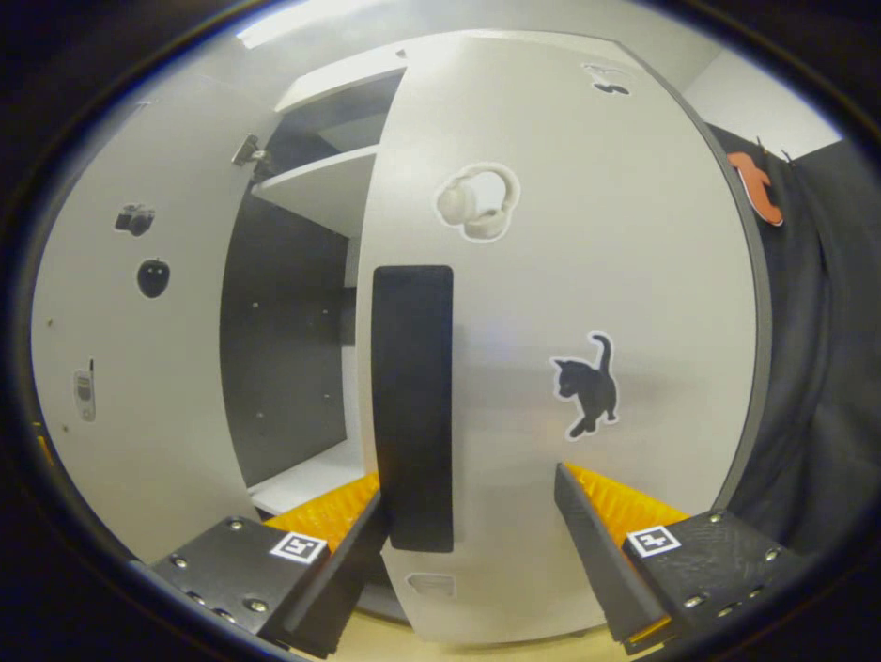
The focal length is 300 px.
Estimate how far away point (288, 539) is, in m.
0.063
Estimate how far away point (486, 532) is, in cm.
14.5
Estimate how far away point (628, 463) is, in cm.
13.8
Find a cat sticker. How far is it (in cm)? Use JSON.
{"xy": [588, 386], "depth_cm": 14.0}
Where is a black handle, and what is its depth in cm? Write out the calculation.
Position in the image: (412, 404)
Edges: (374, 409), (452, 409)
Size in pixels = 452 − 374 = 78 px
Physical size ≈ 3.1 cm
Distance = focal length × physical size / size in pixels = 300 × 3.1 / 78 = 11.9 cm
